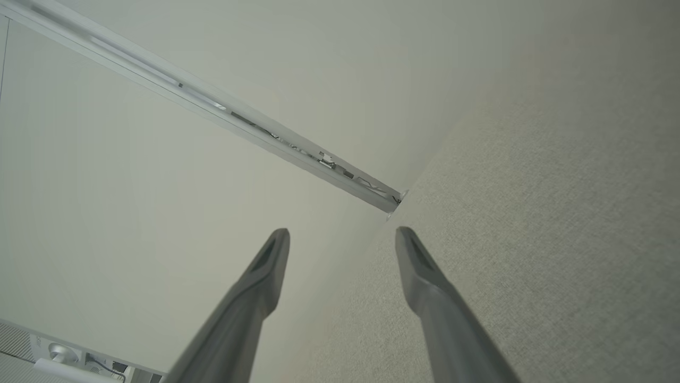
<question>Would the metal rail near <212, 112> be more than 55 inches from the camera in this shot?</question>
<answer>No</answer>
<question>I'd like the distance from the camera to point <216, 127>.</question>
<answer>26 inches</answer>
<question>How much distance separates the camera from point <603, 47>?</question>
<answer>9 inches</answer>
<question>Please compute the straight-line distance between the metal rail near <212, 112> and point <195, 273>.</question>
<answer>19 inches</answer>
